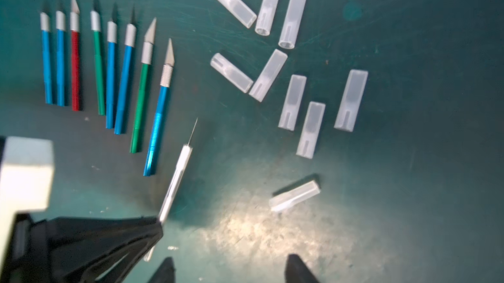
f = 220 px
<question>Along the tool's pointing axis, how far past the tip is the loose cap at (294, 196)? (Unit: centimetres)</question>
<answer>8.6 centimetres</answer>
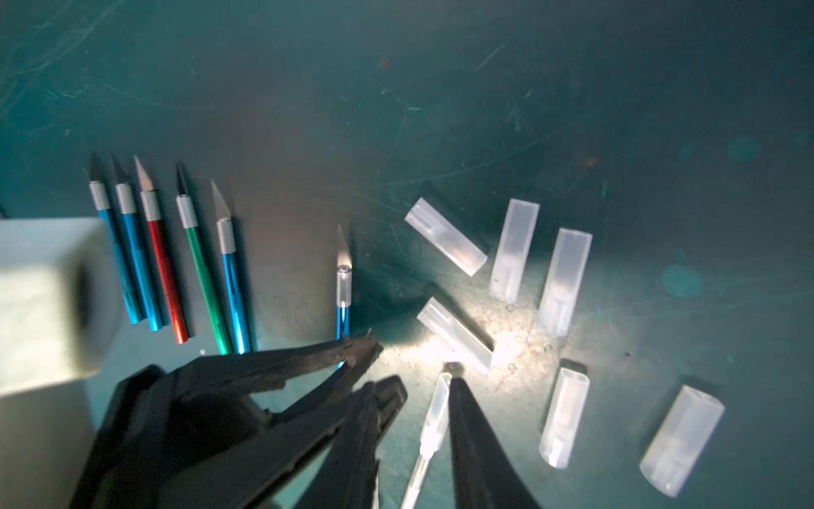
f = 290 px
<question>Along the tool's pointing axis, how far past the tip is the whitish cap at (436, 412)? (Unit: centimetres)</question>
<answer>3.5 centimetres</answer>
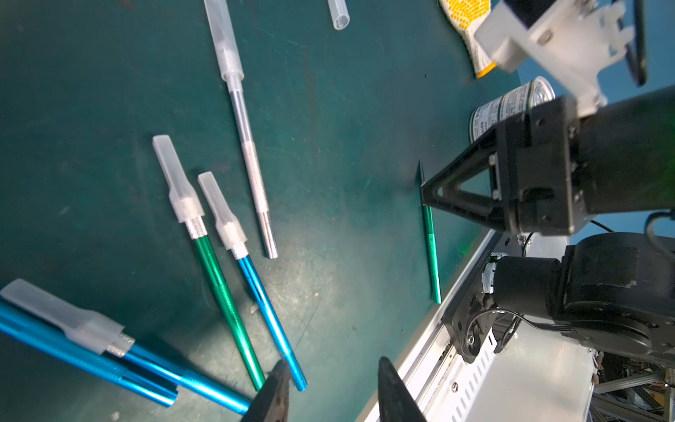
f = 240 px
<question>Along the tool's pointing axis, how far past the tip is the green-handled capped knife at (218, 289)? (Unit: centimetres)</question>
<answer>3.9 centimetres</answer>
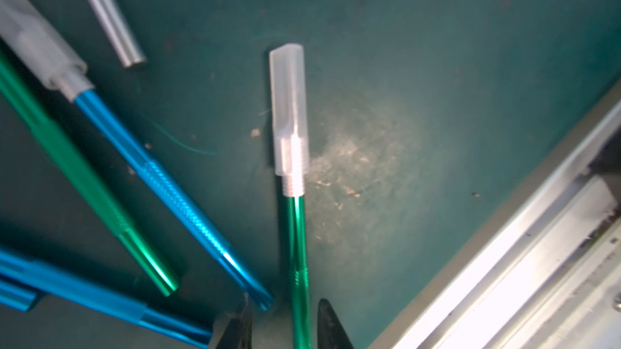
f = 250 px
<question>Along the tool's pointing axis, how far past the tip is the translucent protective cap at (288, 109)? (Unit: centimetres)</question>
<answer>2.3 centimetres</answer>
